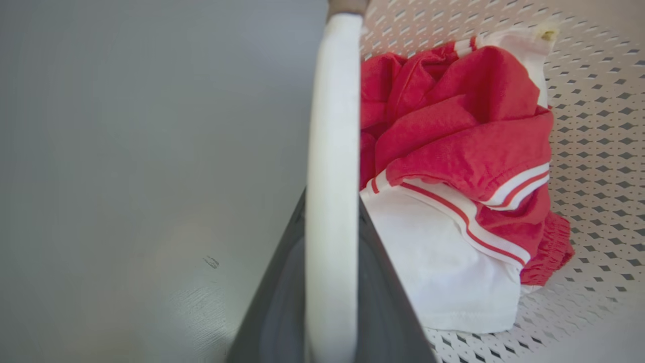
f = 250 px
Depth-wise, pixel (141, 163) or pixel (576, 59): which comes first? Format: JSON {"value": "pixel (576, 59)"}
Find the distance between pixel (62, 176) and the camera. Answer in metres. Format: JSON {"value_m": 0.267}
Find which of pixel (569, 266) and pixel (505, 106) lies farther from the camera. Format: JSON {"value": "pixel (569, 266)"}
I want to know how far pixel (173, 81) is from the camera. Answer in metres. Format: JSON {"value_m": 0.307}
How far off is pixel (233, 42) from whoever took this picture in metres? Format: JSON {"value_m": 0.331}
